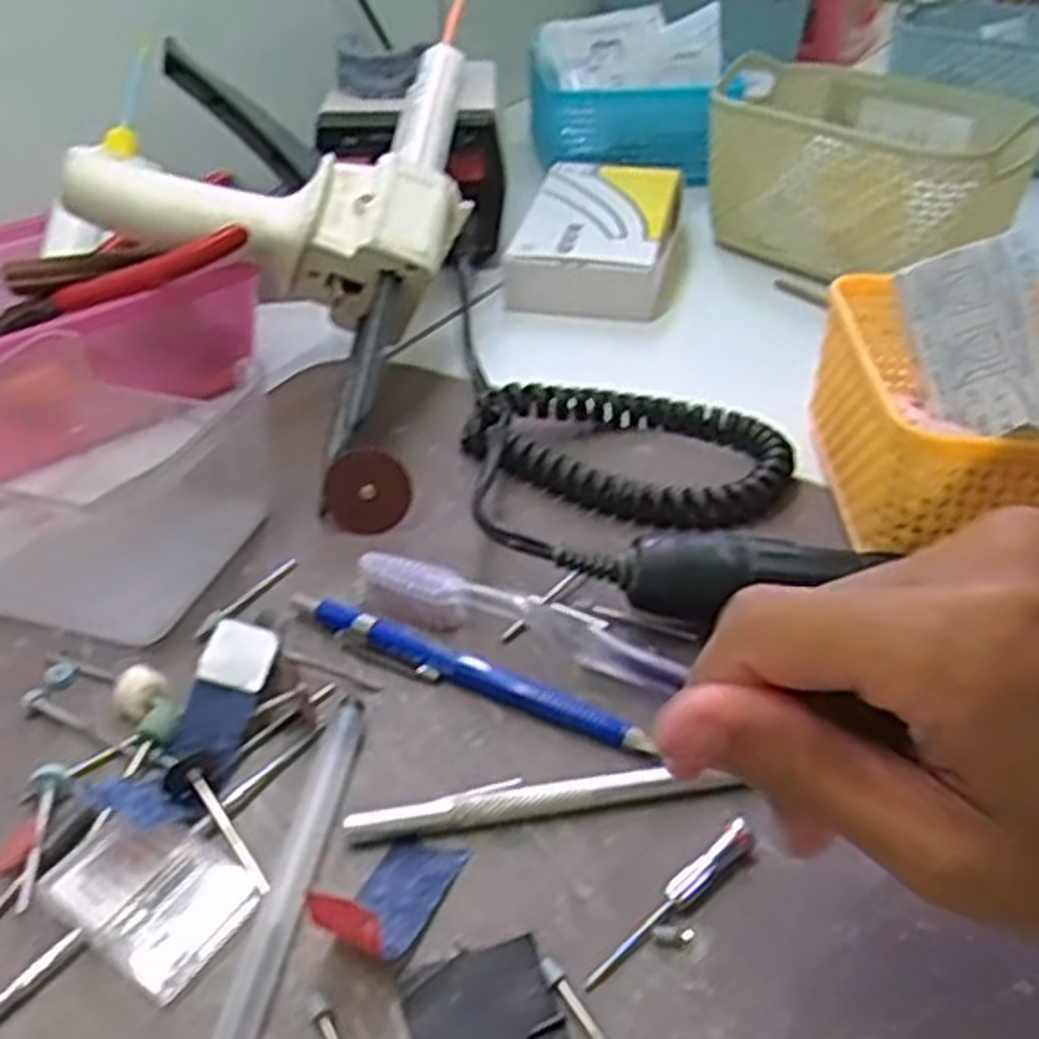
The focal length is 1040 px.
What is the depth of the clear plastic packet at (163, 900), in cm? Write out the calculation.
Opposite edges: (87, 840), (219, 953)
Actual size across the view ≈ 4.4 cm
Size in pixels = √((219 − 87)² + (953 − 840)²) = 174 px
Depth = focal length × actual size ÷ size in pixels = 1040 × 4.4 ÷ 174 = 26.3 cm
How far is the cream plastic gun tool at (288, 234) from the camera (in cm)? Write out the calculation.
Opposite edges: (60, 201), (462, 85)
Actual size across the view ≈ 19.1 cm
Size in pixels = √((462 − 60)² + (201 − 85)²) = 418 px
Depth = focal length × actual size ÷ size in pixels = 1040 × 19.1 ÷ 418 = 47.5 cm
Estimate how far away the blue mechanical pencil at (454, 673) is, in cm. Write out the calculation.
Opposite edges: (293, 600), (657, 752)
Actual size across the view ≈ 12.3 cm
Size in pixels = √((657 − 293)² + (752 − 600)²) = 394 px
Depth = focal length × actual size ÷ size in pixels = 1040 × 12.3 ÷ 394 = 32.5 cm
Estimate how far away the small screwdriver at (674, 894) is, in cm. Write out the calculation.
Opposite edges: (584, 989), (750, 830)
Actual size across the view ≈ 5.8 cm
Size in pixels = √((750 − 584)² + (989 − 830)²) = 230 px
Depth = focal length × actual size ÷ size in pixels = 1040 × 5.8 ÷ 230 = 26.2 cm
